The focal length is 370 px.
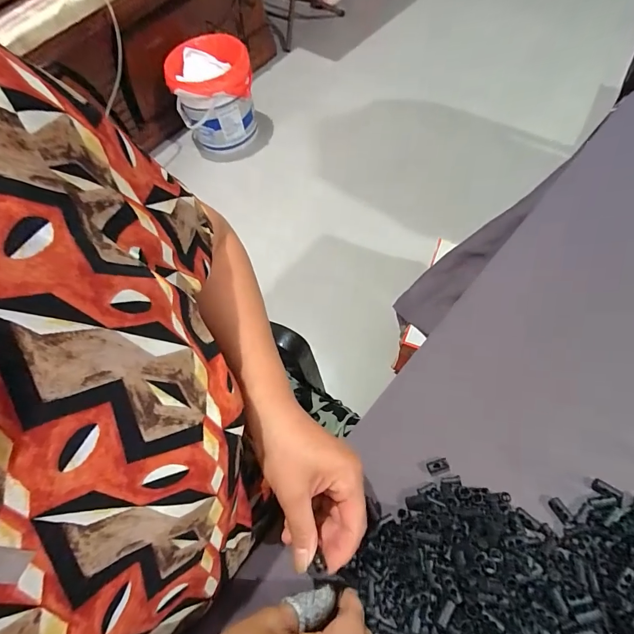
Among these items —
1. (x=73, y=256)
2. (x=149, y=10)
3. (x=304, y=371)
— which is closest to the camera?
(x=73, y=256)

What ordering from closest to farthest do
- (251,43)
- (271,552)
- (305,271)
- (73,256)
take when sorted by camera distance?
(73,256) → (271,552) → (305,271) → (251,43)

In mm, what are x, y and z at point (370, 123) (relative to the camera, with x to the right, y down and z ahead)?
(214, -792, 1573)

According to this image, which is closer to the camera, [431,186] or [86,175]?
[86,175]

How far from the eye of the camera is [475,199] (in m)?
1.530

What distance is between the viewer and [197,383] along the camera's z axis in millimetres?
227

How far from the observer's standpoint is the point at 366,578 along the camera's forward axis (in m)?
0.298

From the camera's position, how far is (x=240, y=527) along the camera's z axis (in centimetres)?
30.6

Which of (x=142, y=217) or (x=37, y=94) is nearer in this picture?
(x=37, y=94)

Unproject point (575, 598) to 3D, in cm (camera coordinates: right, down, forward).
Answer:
(19.1, 20.9, 27.4)

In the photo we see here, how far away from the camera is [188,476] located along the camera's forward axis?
0.222 meters

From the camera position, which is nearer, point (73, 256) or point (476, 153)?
point (73, 256)

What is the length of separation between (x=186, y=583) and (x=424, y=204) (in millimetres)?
1637

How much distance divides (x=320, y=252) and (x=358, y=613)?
919 millimetres

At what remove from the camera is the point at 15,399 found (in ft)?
0.530

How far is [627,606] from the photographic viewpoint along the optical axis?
0.867ft

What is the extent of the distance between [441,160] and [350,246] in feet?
2.377

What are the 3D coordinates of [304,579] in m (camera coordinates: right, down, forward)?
(-0.011, 0.222, 0.304)

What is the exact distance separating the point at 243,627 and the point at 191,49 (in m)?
1.610

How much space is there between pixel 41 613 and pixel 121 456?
0.275ft

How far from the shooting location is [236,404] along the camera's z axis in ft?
0.829

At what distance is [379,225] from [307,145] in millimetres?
806

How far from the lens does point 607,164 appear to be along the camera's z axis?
57.7 cm
